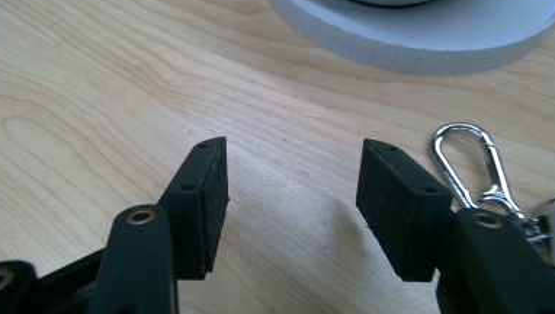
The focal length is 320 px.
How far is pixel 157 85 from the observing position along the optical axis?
0.145 meters

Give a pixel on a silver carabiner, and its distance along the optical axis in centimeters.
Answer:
(470, 164), 12.8 centimeters

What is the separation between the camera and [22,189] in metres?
0.117

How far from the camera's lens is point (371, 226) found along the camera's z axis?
10.4cm

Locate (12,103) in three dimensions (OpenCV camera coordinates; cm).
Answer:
(-12.0, -2.4, 13.7)

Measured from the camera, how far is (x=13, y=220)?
4.36 inches

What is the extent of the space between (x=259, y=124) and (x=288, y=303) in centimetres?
7.0

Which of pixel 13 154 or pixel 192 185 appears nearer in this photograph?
pixel 192 185

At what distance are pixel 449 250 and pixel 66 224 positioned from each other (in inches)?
4.77

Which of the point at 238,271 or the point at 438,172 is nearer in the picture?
the point at 238,271

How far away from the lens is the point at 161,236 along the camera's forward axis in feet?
0.200

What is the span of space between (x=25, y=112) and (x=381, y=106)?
0.519ft

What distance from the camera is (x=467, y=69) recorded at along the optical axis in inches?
5.90

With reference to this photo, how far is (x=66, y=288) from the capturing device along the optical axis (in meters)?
0.062

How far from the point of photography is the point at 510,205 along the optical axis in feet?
0.378

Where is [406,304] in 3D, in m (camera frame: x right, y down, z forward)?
(0.041, 0.047, 0.102)

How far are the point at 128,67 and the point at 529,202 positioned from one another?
0.180 m

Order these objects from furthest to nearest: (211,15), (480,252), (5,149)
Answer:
1. (211,15)
2. (5,149)
3. (480,252)
